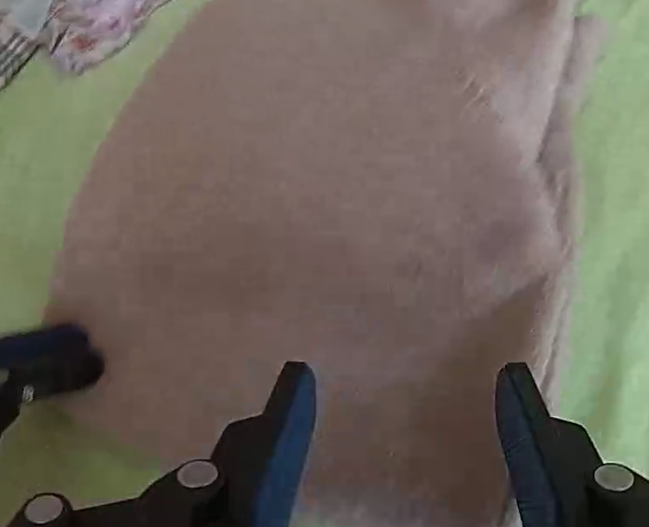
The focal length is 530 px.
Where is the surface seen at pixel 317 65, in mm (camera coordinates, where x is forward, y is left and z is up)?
(225, 5, 87)

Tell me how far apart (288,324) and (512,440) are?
0.318ft

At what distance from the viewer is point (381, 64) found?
21.0 cm

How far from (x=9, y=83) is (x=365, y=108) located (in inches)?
21.11

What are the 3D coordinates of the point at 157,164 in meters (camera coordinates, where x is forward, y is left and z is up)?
(0.233, 0.077, 0.044)

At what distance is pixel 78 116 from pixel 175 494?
1.384ft

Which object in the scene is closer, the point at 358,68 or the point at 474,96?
the point at 474,96

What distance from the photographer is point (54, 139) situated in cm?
40.9

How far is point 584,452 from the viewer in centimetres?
8.0

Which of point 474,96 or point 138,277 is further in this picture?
point 138,277

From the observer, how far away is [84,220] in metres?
0.241

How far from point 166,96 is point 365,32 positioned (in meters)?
0.106

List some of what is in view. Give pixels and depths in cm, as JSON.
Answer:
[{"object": "garment", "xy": [321, 188], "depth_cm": 18.9}]

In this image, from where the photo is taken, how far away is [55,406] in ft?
0.767

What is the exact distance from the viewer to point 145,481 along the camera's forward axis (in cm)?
20.1

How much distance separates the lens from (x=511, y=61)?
188 millimetres

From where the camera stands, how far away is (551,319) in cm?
14.7

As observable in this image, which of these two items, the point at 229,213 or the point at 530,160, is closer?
the point at 530,160
